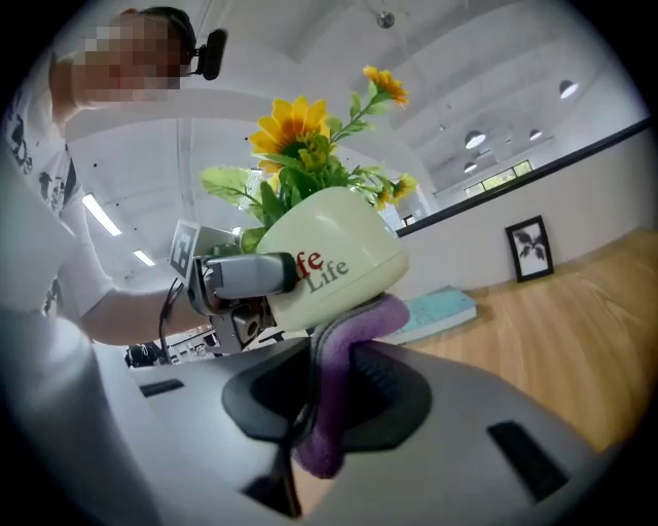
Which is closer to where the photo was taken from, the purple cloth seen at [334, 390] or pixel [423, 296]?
Looks like the purple cloth seen at [334, 390].
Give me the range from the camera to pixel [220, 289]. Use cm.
Around 9.7 centimeters.
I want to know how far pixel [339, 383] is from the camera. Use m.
The camera is 0.089 meters from pixel [339, 383].
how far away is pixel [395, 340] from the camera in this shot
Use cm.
32.4 centimeters, roughly.
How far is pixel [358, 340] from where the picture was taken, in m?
About 0.091 meters from the camera.
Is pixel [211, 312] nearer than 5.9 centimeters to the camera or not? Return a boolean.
False
